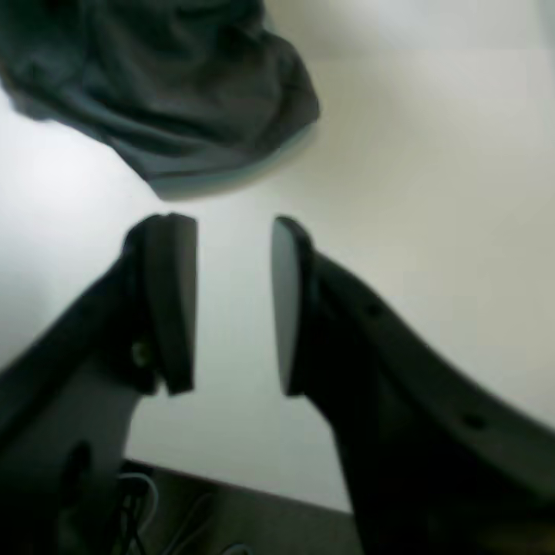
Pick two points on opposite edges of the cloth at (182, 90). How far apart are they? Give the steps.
Actual size ~ 20.8 cm
Edge pixels: (6, 90), (313, 90)
Size in pixels = 313 - 6 = 307 px
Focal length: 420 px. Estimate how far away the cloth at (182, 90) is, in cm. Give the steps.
Distance = focal length * actual size / size in pixels = 420 * 20.8 / 307 = 28.5 cm
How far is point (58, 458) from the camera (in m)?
0.064
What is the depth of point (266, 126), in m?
0.278
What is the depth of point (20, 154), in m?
0.263
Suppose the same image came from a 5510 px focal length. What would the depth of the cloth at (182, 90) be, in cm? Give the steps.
Distance = focal length * actual size / size in pixels = 5510 * 20.8 / 307 = 373.3 cm
